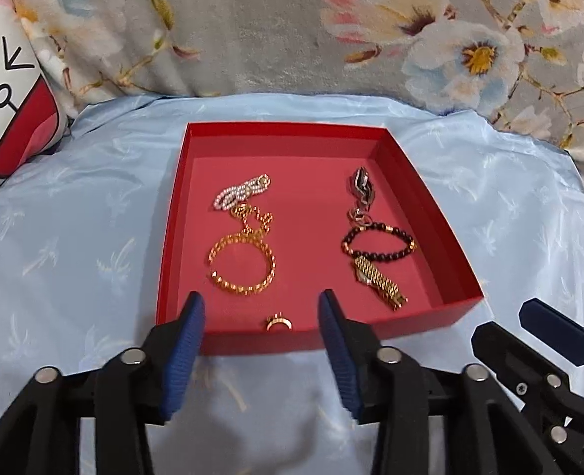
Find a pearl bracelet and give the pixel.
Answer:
[242,191]

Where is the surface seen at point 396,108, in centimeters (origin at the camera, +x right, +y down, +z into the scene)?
(17.1, -20.2, 44.1)

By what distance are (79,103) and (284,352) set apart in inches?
19.82

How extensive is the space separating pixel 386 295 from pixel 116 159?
0.33m

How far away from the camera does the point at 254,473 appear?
15.4 centimetres

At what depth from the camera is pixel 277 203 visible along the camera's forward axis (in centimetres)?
31.4

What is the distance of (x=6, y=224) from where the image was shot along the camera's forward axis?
0.24 metres

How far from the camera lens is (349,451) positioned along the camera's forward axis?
0.558ft

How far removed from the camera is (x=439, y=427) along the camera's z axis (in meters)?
0.18

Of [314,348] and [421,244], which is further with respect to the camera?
[421,244]

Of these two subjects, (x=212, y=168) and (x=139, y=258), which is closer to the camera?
(x=139, y=258)

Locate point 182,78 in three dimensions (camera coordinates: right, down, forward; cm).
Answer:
(-16.2, -24.2, 40.2)

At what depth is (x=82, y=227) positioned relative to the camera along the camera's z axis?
26.0cm

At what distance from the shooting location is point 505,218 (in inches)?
13.48

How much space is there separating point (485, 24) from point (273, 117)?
0.36 metres

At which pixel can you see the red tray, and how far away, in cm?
(434, 212), 27.6 cm

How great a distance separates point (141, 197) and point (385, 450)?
0.32 m

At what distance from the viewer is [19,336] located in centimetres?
17.2

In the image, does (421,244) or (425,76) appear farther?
(425,76)
